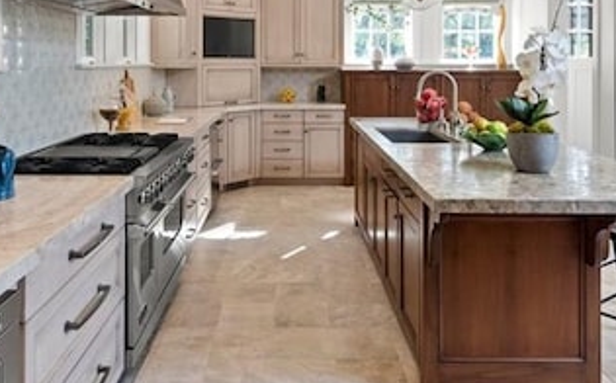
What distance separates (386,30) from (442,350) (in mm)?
5942

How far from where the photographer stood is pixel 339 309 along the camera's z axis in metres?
3.66

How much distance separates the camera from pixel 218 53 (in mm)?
7187

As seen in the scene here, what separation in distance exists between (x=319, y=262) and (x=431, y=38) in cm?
428

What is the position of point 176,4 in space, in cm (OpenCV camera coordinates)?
(-80, -115, 393)

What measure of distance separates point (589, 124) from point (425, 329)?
3.93 meters

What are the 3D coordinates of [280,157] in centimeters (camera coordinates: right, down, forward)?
(-30, -41, 757)

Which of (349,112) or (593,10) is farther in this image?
(349,112)

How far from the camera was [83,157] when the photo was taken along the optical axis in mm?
3090

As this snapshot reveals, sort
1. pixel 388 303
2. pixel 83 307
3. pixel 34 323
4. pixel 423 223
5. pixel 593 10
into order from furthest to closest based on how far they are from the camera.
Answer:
1. pixel 593 10
2. pixel 388 303
3. pixel 423 223
4. pixel 83 307
5. pixel 34 323

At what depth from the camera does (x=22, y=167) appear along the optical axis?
9.34 feet

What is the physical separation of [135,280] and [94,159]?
23.2 inches

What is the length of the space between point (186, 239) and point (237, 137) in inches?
123

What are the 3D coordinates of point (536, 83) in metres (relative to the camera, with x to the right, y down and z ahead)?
(1.04, -0.50, 2.86)

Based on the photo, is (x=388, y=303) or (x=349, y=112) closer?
(x=388, y=303)

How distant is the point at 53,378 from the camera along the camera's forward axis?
1940 mm

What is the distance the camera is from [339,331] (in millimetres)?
3369

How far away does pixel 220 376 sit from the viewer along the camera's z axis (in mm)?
2911

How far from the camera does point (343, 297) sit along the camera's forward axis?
3.85m

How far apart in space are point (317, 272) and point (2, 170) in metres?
2.43

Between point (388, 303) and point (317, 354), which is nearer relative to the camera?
point (317, 354)

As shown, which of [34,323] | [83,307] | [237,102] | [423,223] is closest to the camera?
[34,323]

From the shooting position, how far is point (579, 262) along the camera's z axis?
8.31 ft
